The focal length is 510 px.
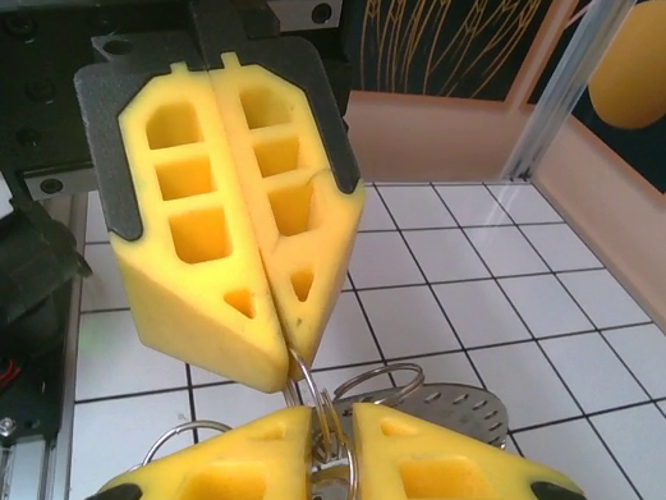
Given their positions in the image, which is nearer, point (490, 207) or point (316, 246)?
point (316, 246)

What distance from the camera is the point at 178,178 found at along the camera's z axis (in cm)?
9.8

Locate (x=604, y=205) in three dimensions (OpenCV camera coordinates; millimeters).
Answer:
(428, -71, 801)

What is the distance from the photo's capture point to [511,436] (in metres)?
0.504

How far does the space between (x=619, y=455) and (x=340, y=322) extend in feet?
1.028

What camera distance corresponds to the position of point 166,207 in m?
0.092

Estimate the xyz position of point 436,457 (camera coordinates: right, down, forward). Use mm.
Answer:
(14, 29, 71)

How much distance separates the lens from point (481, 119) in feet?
2.775

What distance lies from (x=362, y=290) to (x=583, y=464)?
0.941 feet

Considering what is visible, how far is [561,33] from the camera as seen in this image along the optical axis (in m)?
0.773

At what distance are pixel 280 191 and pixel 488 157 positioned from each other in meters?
0.873

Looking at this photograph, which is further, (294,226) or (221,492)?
(294,226)

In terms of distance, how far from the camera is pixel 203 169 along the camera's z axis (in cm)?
9.9

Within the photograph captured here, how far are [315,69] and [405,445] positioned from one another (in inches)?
3.16

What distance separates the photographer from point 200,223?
9.5 centimetres

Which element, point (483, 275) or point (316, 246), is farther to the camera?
point (483, 275)

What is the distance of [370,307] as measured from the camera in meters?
0.589

